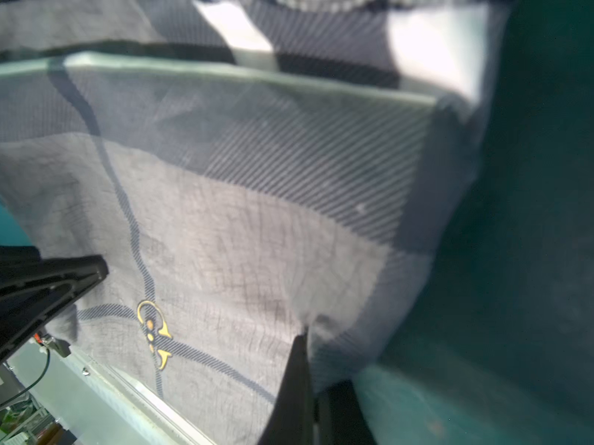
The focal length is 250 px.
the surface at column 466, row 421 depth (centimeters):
8
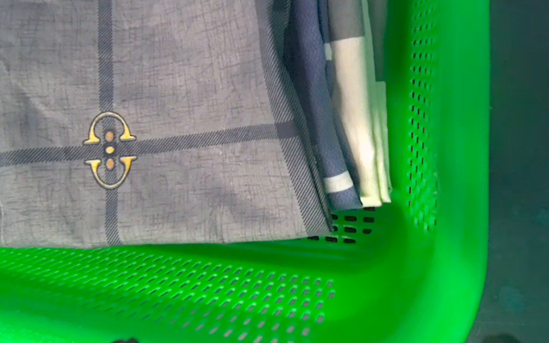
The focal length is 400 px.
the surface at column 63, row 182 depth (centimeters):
23
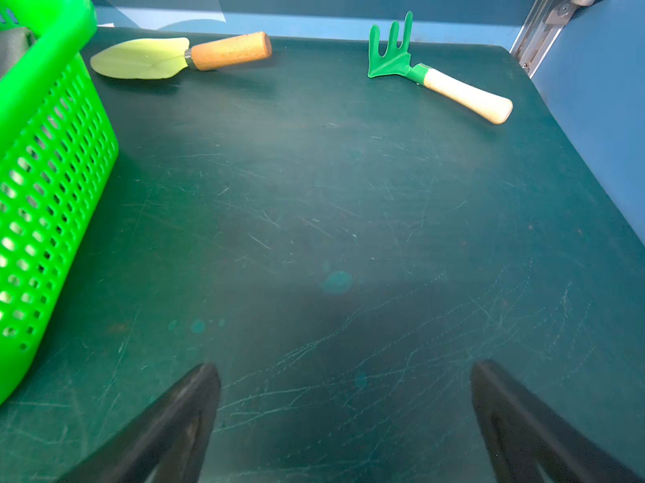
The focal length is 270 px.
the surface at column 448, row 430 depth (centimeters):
15
